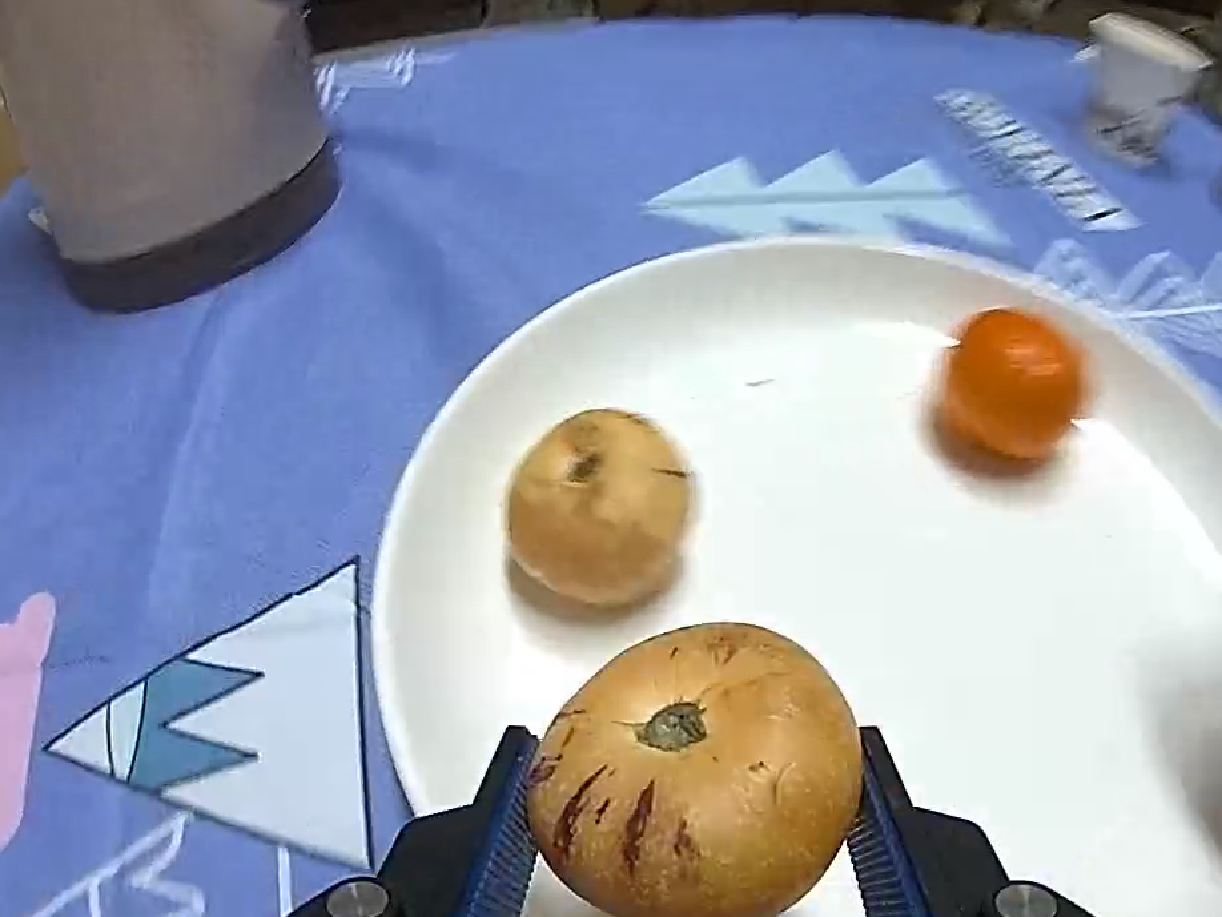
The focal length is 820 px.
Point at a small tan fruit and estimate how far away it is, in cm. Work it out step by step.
Position in the image: (598, 507)
Edges: (570, 608), (625, 411)
Apparent span = √((625 − 570)² + (608 − 411)²) = 205 px
Real span ≈ 4.8 cm
Distance = focal length × real span ÷ apparent span = 820 × 4.8 ÷ 205 = 19.2 cm
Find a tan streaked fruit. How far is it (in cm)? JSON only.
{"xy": [698, 776], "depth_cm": 9.7}
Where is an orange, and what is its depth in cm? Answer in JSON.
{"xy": [1011, 383], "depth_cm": 21.9}
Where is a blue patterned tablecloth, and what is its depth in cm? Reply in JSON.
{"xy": [558, 168], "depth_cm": 36.7}
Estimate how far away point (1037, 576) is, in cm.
22.1
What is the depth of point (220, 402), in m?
0.265
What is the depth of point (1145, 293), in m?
0.332
